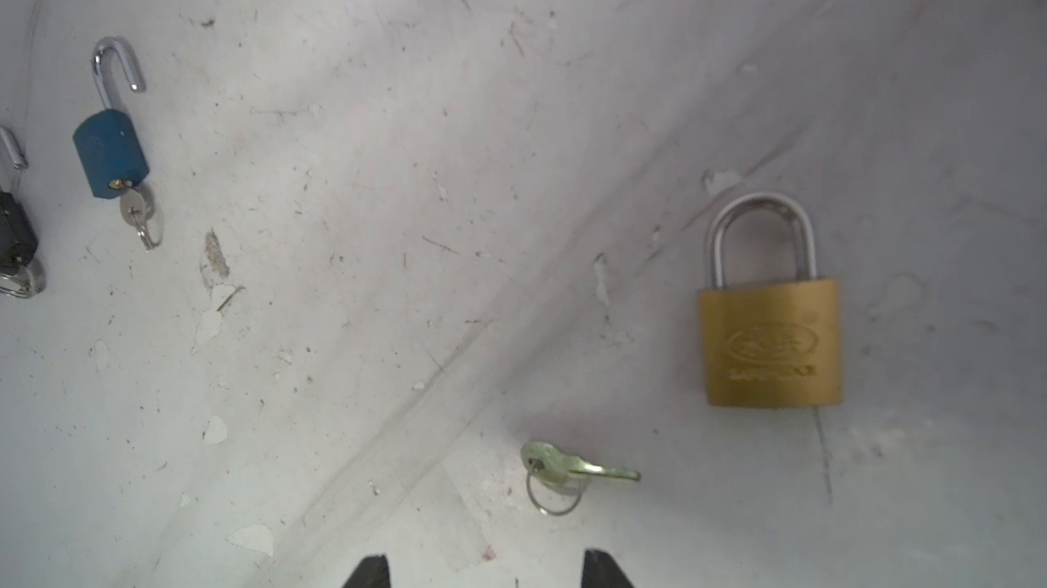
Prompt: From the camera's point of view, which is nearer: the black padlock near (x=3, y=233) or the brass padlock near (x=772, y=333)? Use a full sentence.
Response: Between the black padlock near (x=3, y=233) and the brass padlock near (x=772, y=333), the one more in the foreground is the brass padlock.

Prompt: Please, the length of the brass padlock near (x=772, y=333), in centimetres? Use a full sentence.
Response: In the real world, the longest dimension of the brass padlock near (x=772, y=333) is about 4.3 cm.

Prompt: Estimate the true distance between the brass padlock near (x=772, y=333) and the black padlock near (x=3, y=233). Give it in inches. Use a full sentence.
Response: A straight line from the brass padlock near (x=772, y=333) to the black padlock near (x=3, y=233) would be 12.8 in long.

